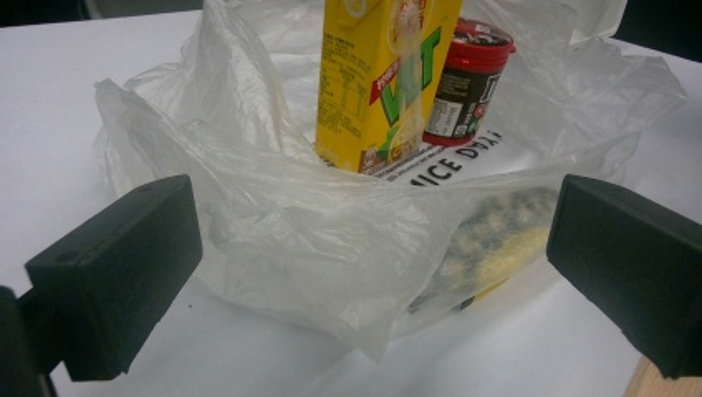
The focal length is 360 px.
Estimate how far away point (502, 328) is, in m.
0.163
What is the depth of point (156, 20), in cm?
38.7
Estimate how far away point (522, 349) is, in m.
0.157
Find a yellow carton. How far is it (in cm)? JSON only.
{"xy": [386, 42], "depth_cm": 17.1}
